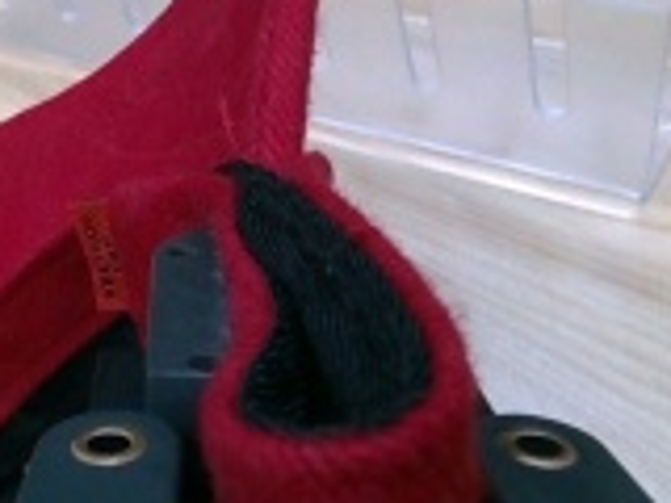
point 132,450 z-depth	7.5 cm
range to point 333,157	31.5 cm
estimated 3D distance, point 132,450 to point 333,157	24.5 cm
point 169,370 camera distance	8.4 cm
